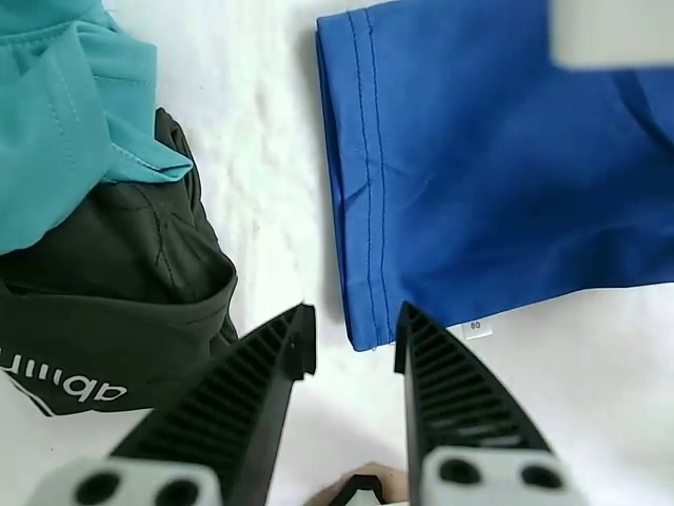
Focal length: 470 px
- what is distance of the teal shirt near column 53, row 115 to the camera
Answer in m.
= 0.161
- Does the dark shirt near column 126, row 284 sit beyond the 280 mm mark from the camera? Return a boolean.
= false
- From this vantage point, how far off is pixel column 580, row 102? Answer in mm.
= 214
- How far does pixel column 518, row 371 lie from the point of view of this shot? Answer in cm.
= 25.9
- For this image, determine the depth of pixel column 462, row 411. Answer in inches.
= 3.5
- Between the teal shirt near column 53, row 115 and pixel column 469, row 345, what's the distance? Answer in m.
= 0.214
